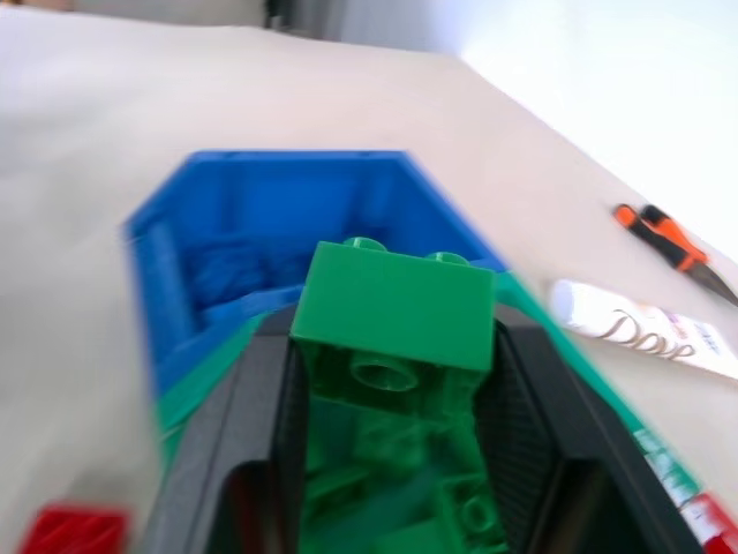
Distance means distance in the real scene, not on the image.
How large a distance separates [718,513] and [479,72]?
0.811 metres

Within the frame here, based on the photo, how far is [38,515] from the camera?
17.2 centimetres

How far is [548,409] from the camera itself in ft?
0.200

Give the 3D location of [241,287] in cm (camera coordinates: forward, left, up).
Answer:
(26.0, 7.0, -0.7)

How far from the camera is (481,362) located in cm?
7.1

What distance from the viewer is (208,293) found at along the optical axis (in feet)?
0.824

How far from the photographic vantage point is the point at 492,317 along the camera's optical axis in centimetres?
7.5

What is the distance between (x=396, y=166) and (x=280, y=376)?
253mm

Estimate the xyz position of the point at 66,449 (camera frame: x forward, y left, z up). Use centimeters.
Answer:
(19.7, 13.0, -7.6)

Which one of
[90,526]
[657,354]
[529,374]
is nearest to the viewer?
[529,374]

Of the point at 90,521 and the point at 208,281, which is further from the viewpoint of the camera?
the point at 208,281

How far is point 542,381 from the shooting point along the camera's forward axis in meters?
0.065

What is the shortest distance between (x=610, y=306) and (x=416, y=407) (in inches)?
12.87

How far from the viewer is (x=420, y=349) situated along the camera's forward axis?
72 mm

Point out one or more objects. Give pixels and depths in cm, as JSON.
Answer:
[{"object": "green studded plastic brick", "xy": [392, 305], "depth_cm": 7.6}]

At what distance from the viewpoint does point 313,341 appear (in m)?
0.073

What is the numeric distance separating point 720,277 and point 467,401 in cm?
56.1

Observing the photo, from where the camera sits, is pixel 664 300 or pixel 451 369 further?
pixel 664 300
